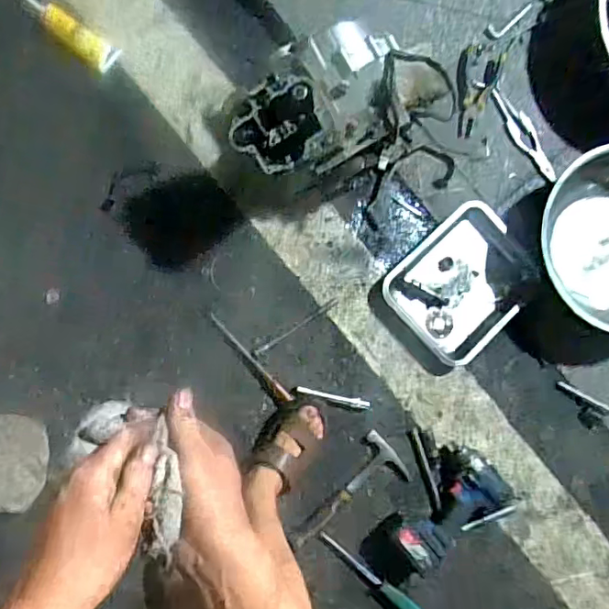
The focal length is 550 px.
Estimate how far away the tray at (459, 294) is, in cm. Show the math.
Edge pixels: (413, 333), (514, 239)
Physical size across the line of sight ≈ 29.4 cm
Size in the image = sqrt((514 - 413)^2 + (333 - 239)^2) = 138 px
Distance from the camera = focal length * physical size / size in the image = 550 * 29.4 / 138 = 117.2 cm
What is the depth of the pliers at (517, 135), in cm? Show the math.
Edge pixels: (498, 88), (542, 176)
Physical size across the line of sight ≈ 21.7 cm
Size in the image = sqrt((542 - 498)^2 + (176 - 88)^2) = 98 px
Distance from the camera = focal length * physical size / size in the image = 550 * 21.7 / 98 = 121.8 cm
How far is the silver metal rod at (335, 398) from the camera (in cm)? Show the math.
Edge pixels: (291, 391), (370, 407)
Physical size across the line of sight ≈ 16.7 cm
Size in the image = sqrt((370 - 291)^2 + (407 - 391)^2) = 81 px
Distance from the camera = focal length * physical size / size in the image = 550 * 16.7 / 81 = 113.4 cm
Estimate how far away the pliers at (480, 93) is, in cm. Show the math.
Edge pixels: (486, 45), (459, 138)
Physical size across the line of sight ≈ 20.8 cm
Size in the image = sqrt((486 - 459)^2 + (138 - 45)^2) = 97 px
Distance from the camera = focal length * physical size / size in the image = 550 * 20.8 / 97 = 117.9 cm
